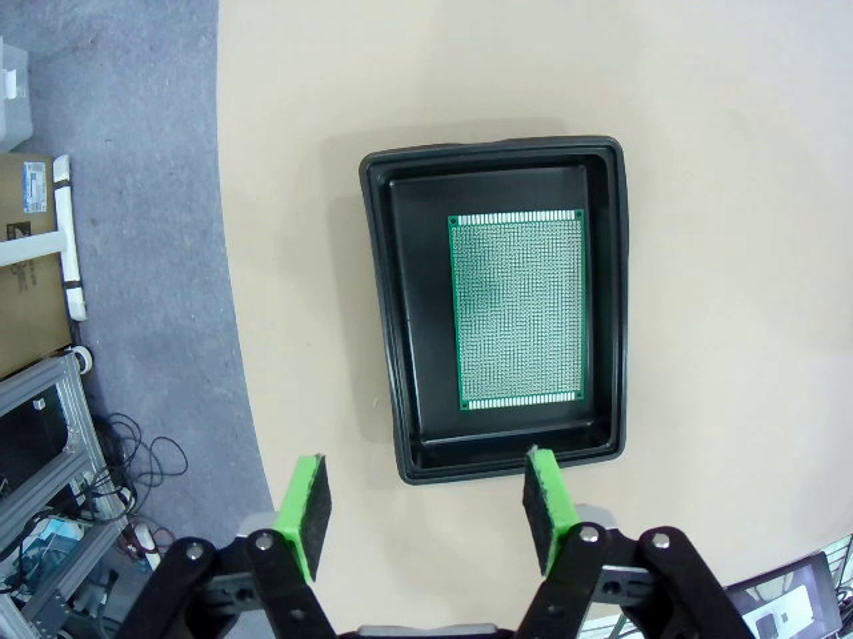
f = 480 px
Estimate the green board at (516,262)'s real width, not how big it looks in the image. Use cm. No need to be exact. Just the number.
8
real length of the green board at (516,262), in cm? No need to be exact. Just the number.
12
